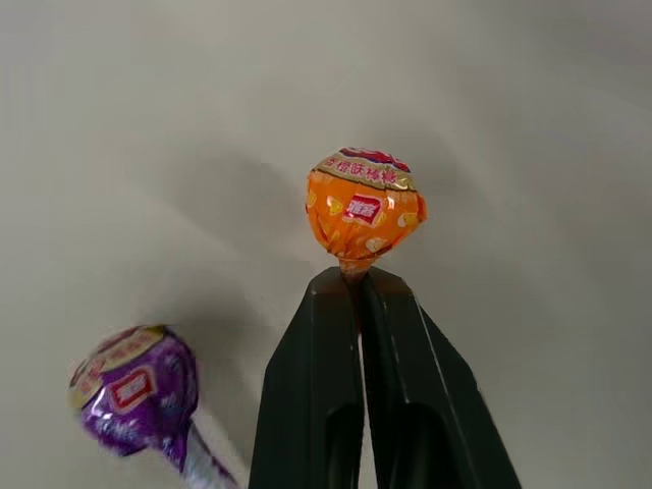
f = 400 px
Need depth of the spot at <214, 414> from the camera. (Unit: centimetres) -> About 11.5 centimetres.
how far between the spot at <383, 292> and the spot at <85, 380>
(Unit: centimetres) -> About 7.8 centimetres.
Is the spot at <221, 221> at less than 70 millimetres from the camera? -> No.
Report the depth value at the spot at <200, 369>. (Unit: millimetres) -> About 117 millimetres.
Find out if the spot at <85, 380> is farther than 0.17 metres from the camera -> No.
